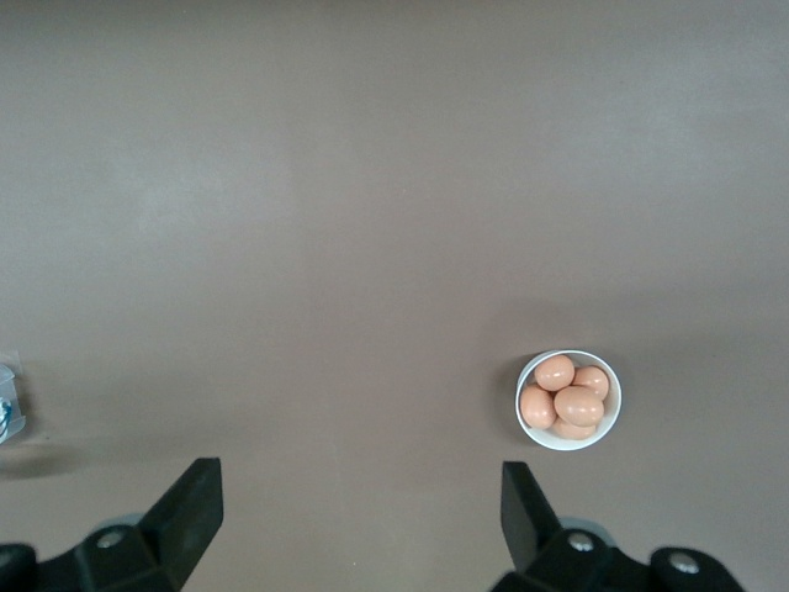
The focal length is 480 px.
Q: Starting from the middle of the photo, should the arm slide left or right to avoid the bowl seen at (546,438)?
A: left
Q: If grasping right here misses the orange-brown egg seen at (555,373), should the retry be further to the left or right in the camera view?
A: right
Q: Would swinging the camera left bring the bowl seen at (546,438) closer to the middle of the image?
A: no
